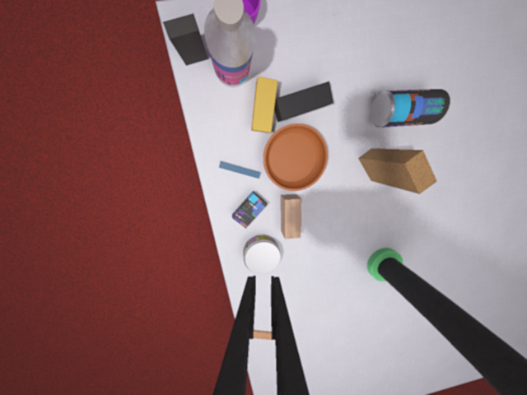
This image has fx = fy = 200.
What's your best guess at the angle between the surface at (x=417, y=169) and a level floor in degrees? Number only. 0
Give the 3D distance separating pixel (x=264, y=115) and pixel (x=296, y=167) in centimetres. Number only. 12.5
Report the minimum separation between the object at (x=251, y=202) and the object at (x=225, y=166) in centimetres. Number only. 2.9
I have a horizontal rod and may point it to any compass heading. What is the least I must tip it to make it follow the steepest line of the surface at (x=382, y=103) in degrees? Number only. 90
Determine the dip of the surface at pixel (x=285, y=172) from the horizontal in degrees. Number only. 0
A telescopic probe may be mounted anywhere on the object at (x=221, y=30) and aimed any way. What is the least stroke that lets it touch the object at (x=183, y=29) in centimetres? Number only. 1.1
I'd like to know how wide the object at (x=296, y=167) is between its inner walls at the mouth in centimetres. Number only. 12.3
